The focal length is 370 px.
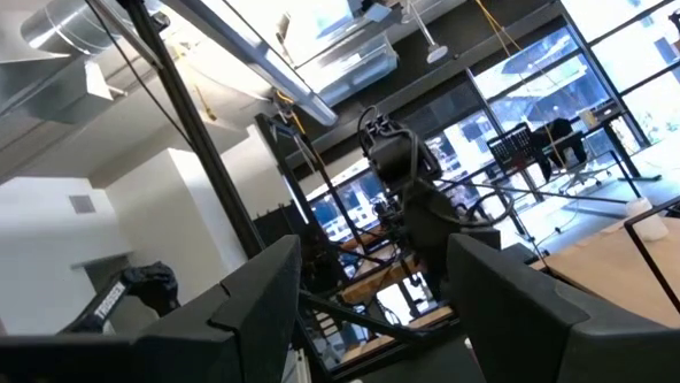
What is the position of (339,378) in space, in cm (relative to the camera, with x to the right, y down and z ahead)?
(-0.1, 39.5, 78.4)

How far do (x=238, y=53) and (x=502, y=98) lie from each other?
276.0cm

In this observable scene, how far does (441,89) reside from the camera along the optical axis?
13.206ft

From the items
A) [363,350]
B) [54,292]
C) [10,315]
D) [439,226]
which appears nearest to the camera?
[439,226]

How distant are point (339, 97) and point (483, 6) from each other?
1.80 meters

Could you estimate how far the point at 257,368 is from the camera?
7.0 centimetres

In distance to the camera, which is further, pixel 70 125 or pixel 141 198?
pixel 141 198

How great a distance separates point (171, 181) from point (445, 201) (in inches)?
150.27

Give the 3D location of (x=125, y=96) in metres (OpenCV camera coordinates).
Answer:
(-1.722, -0.766, 3.003)

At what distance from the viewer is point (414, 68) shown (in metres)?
4.10

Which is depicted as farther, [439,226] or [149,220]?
[149,220]

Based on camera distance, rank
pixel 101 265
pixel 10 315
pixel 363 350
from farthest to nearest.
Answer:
pixel 101 265, pixel 10 315, pixel 363 350

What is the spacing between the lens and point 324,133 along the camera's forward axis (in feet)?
14.26

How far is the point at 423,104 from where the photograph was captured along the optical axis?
4072 millimetres

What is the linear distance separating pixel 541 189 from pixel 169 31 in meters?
3.36

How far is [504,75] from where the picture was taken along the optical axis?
384.6cm

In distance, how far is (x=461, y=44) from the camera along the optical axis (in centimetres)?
397.0

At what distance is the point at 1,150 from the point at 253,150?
1.93 metres

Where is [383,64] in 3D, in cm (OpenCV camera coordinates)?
(47.0, -137.3, 403.0)

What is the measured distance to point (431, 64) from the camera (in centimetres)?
405.2

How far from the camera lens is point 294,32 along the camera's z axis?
10.648ft

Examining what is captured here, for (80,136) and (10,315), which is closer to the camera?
(10,315)

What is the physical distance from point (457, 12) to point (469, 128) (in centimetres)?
128.2
